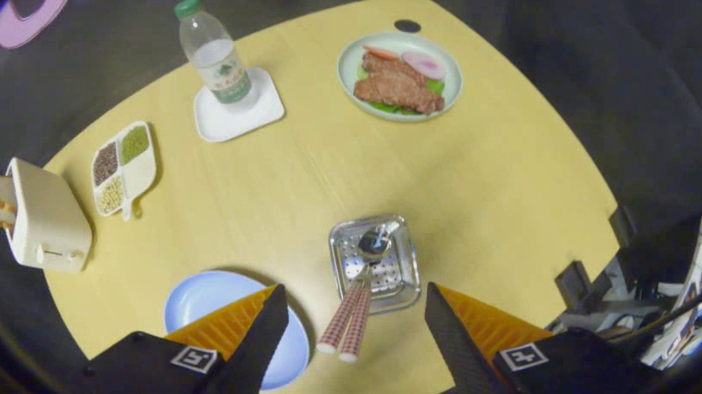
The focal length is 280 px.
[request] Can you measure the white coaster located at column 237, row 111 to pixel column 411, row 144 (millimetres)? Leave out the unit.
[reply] 274
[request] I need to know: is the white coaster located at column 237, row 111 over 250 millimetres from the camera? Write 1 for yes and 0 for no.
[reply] 1
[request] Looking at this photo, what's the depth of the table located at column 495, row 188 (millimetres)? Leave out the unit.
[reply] 376
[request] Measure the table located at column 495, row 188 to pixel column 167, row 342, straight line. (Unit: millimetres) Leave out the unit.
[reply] 418
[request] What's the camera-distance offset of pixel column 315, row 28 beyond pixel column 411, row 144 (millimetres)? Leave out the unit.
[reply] 70
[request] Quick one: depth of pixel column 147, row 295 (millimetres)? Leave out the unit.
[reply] 323
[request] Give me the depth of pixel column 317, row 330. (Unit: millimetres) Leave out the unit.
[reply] 322
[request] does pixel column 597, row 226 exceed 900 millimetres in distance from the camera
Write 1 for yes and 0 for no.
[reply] 0
